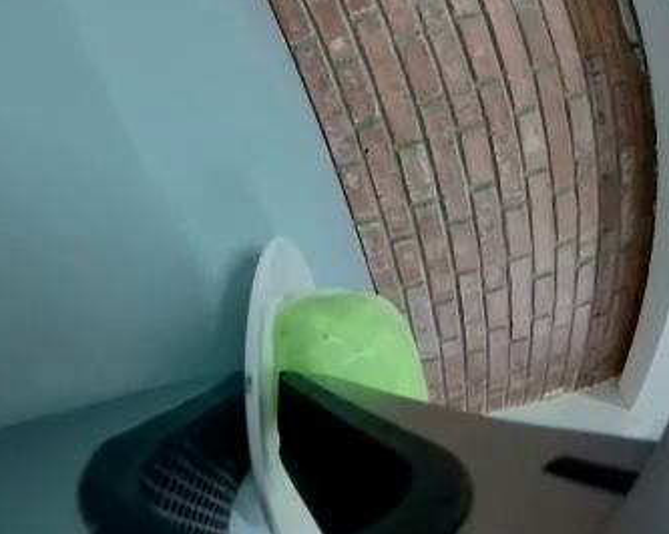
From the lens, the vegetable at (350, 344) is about 11.7 centimeters away.
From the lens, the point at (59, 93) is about 6.1 centimeters away.
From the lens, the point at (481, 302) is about 68.2 centimeters away.
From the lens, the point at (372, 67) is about 45.8 centimeters away.
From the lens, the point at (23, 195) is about 5.1 centimeters away.
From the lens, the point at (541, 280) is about 64.8 centimeters away.
